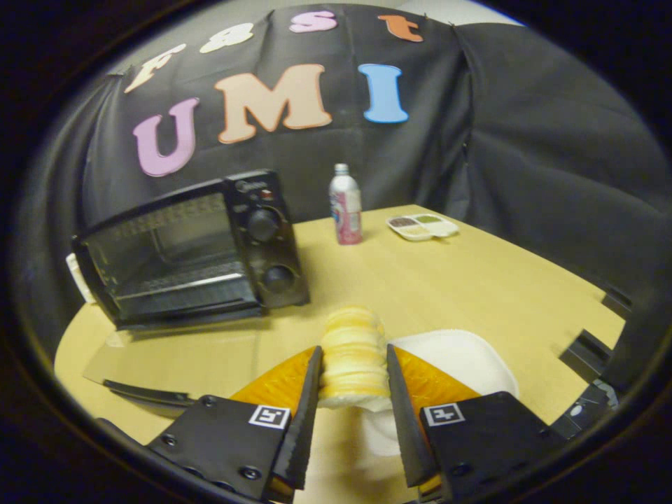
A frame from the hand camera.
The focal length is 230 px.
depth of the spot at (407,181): 743 mm
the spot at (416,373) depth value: 99 mm
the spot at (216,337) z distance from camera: 264 mm
